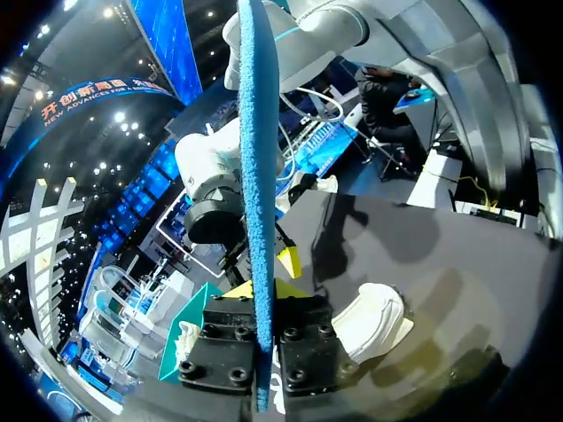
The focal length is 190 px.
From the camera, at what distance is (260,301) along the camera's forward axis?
0.200ft

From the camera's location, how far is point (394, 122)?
3.583 feet

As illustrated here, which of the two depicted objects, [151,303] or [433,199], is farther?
[151,303]

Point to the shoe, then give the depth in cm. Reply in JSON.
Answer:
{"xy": [377, 319], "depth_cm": 19.6}

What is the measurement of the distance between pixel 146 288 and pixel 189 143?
5.86m

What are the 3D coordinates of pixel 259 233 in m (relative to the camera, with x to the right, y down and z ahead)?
(-0.007, 0.007, 0.055)

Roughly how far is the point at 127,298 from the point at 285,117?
6.25 m

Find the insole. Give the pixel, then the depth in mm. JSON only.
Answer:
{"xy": [257, 203], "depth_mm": 52}

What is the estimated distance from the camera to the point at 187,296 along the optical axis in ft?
13.50

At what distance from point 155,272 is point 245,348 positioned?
21.042 ft

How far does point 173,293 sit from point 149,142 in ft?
14.68

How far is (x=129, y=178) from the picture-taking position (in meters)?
4.41

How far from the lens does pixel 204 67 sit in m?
3.94

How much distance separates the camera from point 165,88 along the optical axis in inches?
135.37

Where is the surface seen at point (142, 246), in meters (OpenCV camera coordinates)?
(-4.586, 1.198, 4.882)

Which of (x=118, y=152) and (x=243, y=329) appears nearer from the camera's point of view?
(x=243, y=329)

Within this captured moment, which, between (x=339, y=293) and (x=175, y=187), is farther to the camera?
(x=175, y=187)

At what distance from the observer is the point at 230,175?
1.048 ft

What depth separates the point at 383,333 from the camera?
186mm
